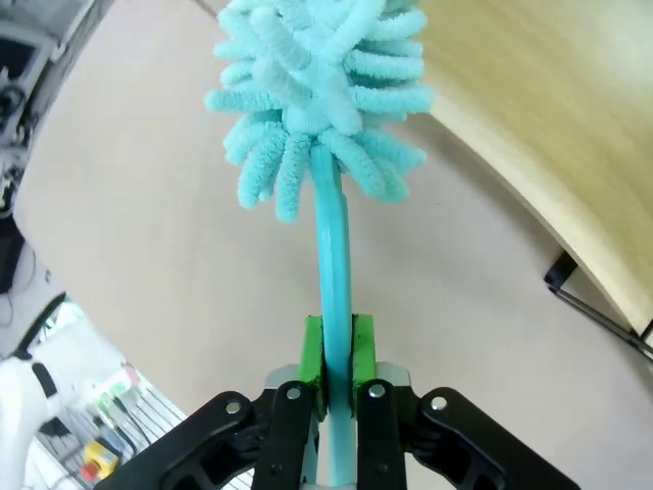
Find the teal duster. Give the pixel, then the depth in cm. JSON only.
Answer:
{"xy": [318, 92], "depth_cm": 9.6}

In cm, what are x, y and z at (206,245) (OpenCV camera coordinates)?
(-12.5, -0.7, 36.9)

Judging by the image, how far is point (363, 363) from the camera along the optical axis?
11.4cm

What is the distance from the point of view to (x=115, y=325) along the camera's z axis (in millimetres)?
409

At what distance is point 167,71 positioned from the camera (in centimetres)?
34.8

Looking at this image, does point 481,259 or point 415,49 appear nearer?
point 415,49

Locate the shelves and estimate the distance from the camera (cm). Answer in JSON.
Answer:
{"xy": [541, 134], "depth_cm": 15.6}

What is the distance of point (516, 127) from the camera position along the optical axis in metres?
0.158

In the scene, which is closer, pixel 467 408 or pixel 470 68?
pixel 467 408

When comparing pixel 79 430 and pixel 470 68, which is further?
pixel 79 430

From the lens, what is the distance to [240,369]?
384mm

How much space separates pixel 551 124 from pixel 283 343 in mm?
311

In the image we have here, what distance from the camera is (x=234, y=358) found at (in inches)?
15.11

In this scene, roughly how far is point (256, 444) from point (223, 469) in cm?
1.3

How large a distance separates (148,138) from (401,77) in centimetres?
35.2

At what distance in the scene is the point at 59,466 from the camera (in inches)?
22.30

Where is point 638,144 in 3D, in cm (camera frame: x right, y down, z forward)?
(17.2, -6.0, 14.5)

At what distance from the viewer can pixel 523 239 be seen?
1.030 feet

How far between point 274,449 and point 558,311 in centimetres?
34.1
